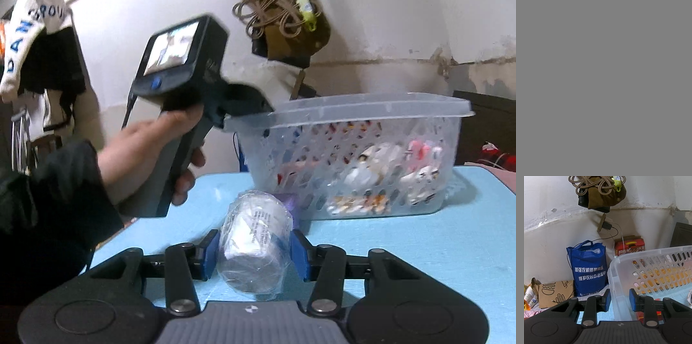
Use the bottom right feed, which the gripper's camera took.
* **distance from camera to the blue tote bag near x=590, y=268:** 683 mm
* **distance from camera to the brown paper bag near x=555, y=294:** 706 mm
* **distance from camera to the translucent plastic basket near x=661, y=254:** 211 mm
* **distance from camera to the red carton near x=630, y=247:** 854 mm
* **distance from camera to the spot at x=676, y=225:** 953 mm
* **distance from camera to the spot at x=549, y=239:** 667 mm
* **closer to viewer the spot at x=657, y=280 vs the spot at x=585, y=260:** the spot at x=657, y=280
